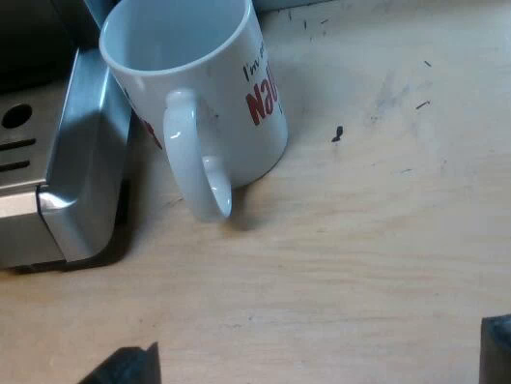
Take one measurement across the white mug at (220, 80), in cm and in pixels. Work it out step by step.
Physical span ~ 7.5 cm
Opposite edges: (146, 124), (267, 54)
Span in pixels = sqrt((267 - 146)**2 + (124 - 54)**2) = 140 px
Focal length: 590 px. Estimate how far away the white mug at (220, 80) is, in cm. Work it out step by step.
Depth = focal length * physical span / span in pixels = 590 * 7.5 / 140 = 31.6 cm
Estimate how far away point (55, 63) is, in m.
0.36
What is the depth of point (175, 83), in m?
0.28
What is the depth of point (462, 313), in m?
0.29
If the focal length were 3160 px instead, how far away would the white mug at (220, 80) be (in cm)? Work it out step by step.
Depth = focal length * physical span / span in pixels = 3160 * 7.5 / 140 = 169.3 cm
